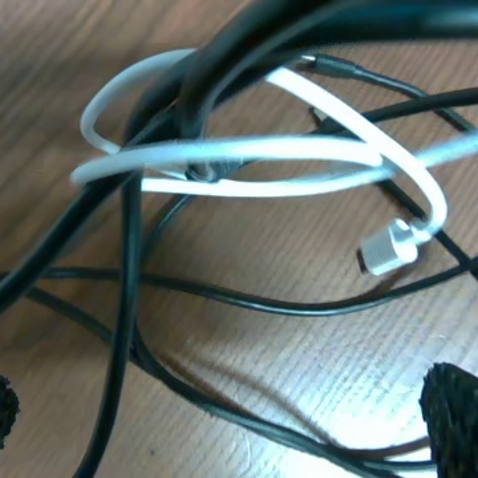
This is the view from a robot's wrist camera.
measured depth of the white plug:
19.2 centimeters
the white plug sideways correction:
right 7.7 centimeters
